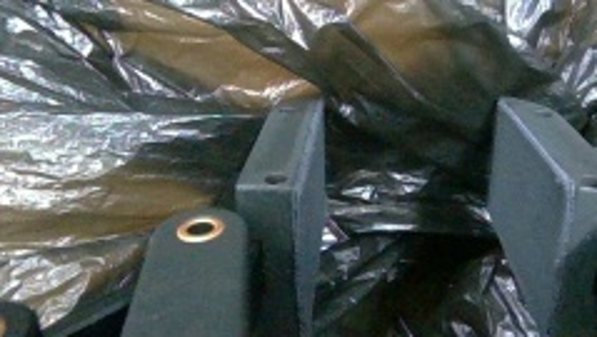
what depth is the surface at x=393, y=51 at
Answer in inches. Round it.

4

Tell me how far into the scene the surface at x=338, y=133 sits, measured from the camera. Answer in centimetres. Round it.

10

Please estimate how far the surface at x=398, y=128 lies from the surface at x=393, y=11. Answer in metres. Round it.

0.02

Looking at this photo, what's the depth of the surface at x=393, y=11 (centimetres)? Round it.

9

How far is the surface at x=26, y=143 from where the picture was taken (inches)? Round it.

4

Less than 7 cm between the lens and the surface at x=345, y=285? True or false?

False.

